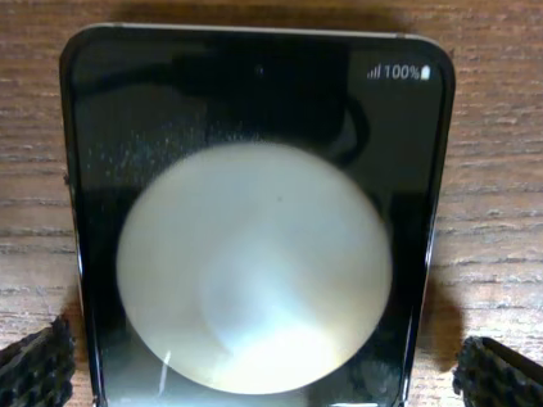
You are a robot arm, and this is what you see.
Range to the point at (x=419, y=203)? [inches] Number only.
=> 3.3
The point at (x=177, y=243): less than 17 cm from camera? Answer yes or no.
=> Yes
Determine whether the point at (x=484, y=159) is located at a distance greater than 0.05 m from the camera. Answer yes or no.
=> Yes
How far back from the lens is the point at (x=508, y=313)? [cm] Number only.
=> 9.7
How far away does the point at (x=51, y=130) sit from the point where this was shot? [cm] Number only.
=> 8.6
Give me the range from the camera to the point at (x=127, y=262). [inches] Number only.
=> 3.3
